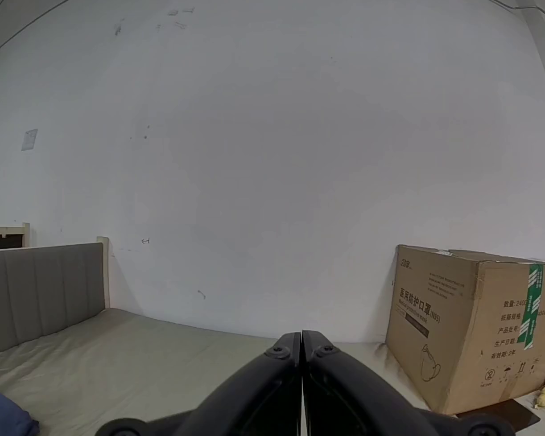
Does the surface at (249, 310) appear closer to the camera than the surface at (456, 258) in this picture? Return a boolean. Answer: false
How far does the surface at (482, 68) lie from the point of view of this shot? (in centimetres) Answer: 104.3 cm
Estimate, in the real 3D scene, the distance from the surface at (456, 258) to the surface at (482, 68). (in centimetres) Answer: 140.7 cm
